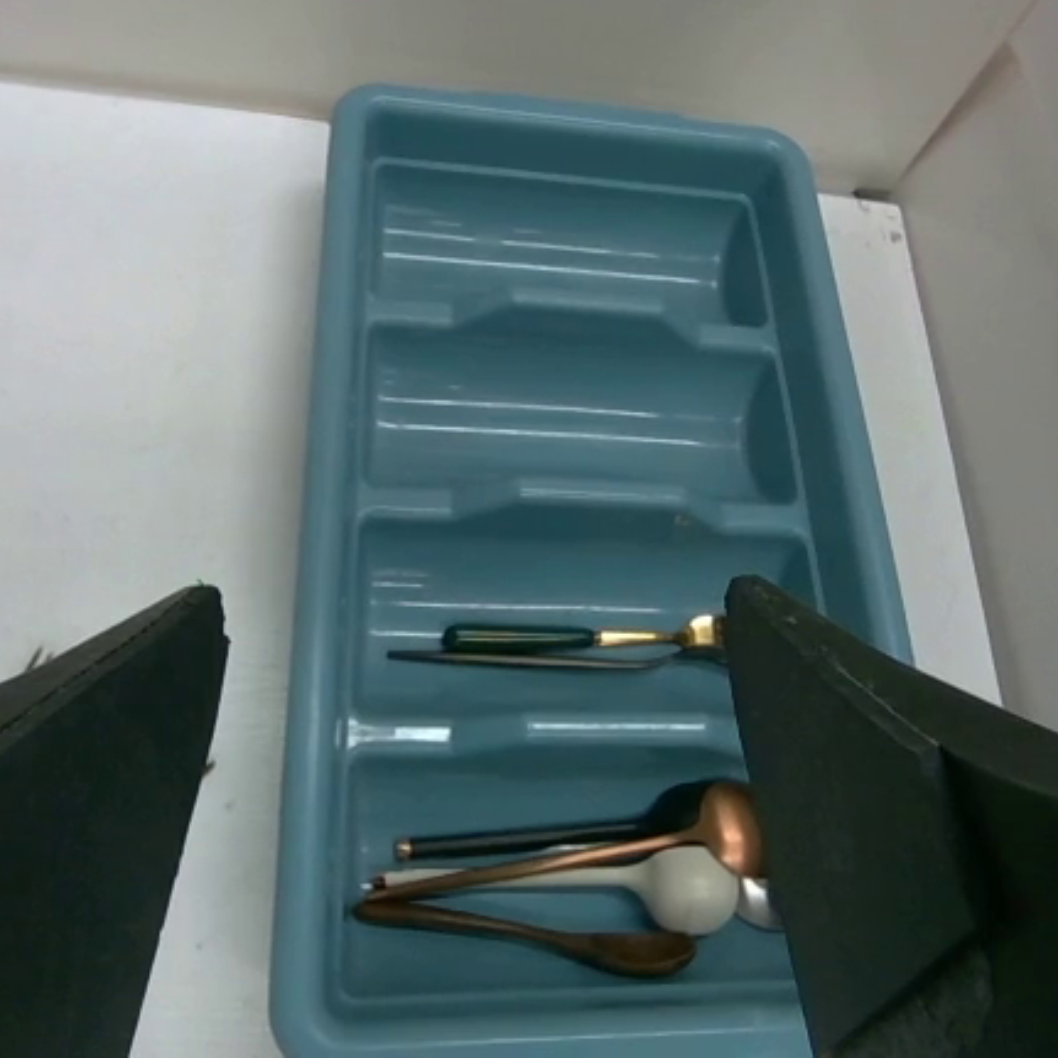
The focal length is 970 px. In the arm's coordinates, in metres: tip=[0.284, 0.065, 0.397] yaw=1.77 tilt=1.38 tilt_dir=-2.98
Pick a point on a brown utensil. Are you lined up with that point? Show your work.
Brown utensil: at (627, 953)
Going straight down, the gripper lands at: (381, 875)
Offset right in the picture ≈ 0.113 m
Offset up in the picture ≈ -0.036 m
Picture right, in the arm's axes = (cos(yaw), sin(yaw)) = (cos(1.77), sin(1.77)) = (-0.198, 0.980)
Picture up, in the arm's axes = (-sin(yaw), cos(yaw)) = (-0.980, -0.198)
Move = offset right · picture right + offset up · picture up = 0.113 · (-0.198, 0.980) + (-0.036) · (-0.980, -0.198) = (0.013, 0.118) m
Goal = tip + move = (0.284, 0.065) + (0.013, 0.118) = (0.297, 0.183) m
Length of the move = √(0.013² + 0.118²) = 0.119 m
Lined up (within 0.02 m)? 0.119 ≥ 0.02, so no
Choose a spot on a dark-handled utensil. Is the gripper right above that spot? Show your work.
Dark-handled utensil: at (676, 811)
Going straight down, the gripper lands at: (381, 875)
Offset right in the picture ≈ 0.143 m
Offset up in the picture ≈ 0.027 m
Picture right, in the arm's axes = (cos(yaw), sin(yaw)) = (cos(1.77), sin(1.77)) = (-0.198, 0.980)
Picture up, in the arm's axes = (-sin(yaw), cos(yaw)) = (-0.980, -0.198)
Move = offset right · picture right + offset up · picture up = 0.143 · (-0.198, 0.980) + 0.027 · (-0.980, -0.198) = (-0.055, 0.135) m
Goal = tip + move = (0.284, 0.065) + (-0.055, 0.135) = (0.229, 0.200) m
Length of the move = √((-0.055)² + 0.135²) = 0.146 m
Lined up (within 0.02 m)? 0.146 ≥ 0.02, so no
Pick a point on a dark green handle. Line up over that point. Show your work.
Dark green handle: at (462, 639)
Going straight down, the gripper lands at: (381, 875)
Offset right in the picture ≈ 0.037 m
Offset up in the picture ≈ 0.117 m
Picture right, in the arm's axes = (cos(yaw), sin(yaw)) = (cos(1.77), sin(1.77)) = (-0.198, 0.980)
Picture up, in the arm's axes = (-sin(yaw), cos(yaw)) = (-0.980, -0.198)
Move = offset right · picture right + offset up · picture up = 0.037 · (-0.198, 0.980) + 0.117 · (-0.980, -0.198) = (-0.122, 0.013) m
Goal = tip + move = (0.284, 0.065) + (-0.122, 0.013) = (0.162, 0.078) m
Length of the move = √((-0.122)² + 0.013²) = 0.123 m
Lined up already (within 0.02 m)? 0.123 ≥ 0.02, so no
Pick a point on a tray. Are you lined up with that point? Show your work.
Tray: at (587, 413)
Going straight down, the gripper lands at: (381, 875)
Offset right in the picture ≈ 0.110 m
Offset up in the picture ≈ 0.257 m
Picture right, in the arm's axes = (cos(yaw), sin(yaw)) = (cos(1.77), sin(1.77)) = (-0.198, 0.980)
Picture up, in the arm's axes = (-sin(yaw), cos(yaw)) = (-0.980, -0.198)
Move = offset right · picture right + offset up · picture up = 0.110 · (-0.198, 0.980) + 0.257 · (-0.980, -0.198) = (-0.274, 0.057) m
Goal = tip + move = (0.284, 0.065) + (-0.274, 0.057) = (0.010, 0.122) m
Length of the move = √((-0.274)² + 0.057²) = 0.280 m
Lined up (within 0.02 m)? 0.280 ≥ 0.02, so no
